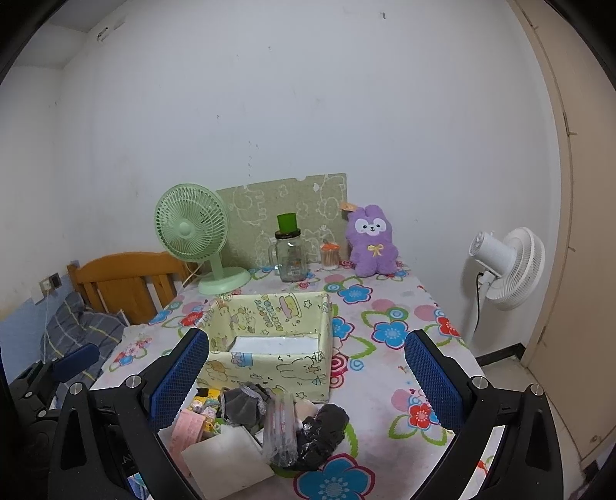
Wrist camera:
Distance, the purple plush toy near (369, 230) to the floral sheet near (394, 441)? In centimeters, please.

About 53.9 cm.

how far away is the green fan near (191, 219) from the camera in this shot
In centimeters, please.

I'd say 53.3 cm.

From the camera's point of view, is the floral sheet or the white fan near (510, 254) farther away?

I think the white fan.

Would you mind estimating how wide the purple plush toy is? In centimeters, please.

12.1 cm or so.

